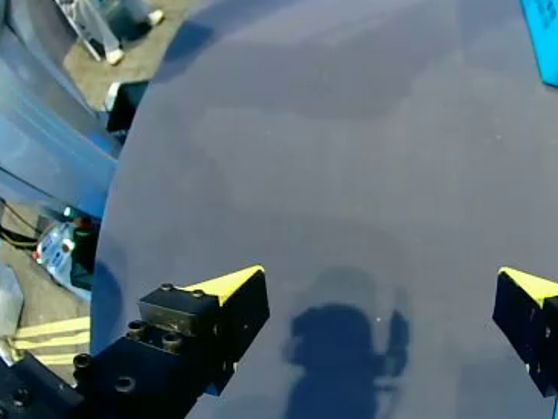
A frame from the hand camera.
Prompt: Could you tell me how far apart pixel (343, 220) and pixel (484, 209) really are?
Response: 17.3 centimetres.

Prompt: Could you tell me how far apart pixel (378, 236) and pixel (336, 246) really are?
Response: 5.0 centimetres.

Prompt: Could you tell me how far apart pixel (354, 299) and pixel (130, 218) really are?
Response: 31.8 centimetres.

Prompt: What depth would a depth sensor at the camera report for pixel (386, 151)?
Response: 37.6 centimetres.

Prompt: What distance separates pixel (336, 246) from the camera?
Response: 36.3 centimetres.

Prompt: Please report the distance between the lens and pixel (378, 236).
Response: 35.5 centimetres.

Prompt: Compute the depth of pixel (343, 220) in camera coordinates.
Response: 36.8 centimetres.

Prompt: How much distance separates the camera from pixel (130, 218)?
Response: 43.0 centimetres.

